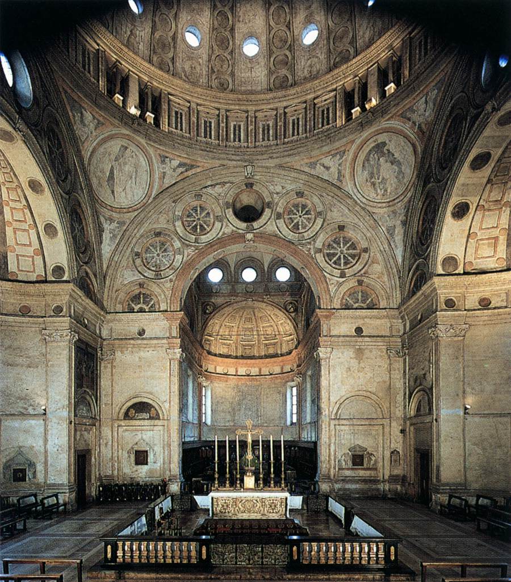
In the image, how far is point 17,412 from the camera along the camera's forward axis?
78.1 ft

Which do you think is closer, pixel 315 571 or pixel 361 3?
pixel 315 571

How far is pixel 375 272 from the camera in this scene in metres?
29.9

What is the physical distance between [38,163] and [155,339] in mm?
10925

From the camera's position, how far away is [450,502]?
22531 mm

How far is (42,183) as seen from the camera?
22594mm

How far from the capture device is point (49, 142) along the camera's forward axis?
75.4 ft

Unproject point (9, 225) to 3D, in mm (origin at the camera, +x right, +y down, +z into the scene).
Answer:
(-9143, -2431, 23797)

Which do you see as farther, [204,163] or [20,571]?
[204,163]

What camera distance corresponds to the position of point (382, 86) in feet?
87.2

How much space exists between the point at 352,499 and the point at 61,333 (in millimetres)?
14232

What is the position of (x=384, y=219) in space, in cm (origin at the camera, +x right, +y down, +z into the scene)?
(589, -326, 2914)

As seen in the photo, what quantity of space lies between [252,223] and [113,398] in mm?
10427

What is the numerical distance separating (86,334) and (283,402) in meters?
22.0

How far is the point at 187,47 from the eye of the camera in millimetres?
28750

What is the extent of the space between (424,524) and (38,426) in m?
14.2

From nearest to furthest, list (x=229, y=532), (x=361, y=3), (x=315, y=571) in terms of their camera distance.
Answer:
(x=315, y=571), (x=229, y=532), (x=361, y=3)

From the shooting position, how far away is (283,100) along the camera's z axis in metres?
29.1

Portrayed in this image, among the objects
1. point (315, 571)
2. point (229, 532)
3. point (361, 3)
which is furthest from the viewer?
point (361, 3)

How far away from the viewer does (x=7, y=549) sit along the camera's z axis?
54.8 ft

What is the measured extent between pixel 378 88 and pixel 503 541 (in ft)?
58.6

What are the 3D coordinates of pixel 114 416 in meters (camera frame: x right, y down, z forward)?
(-6.49, 5.77, 29.39)
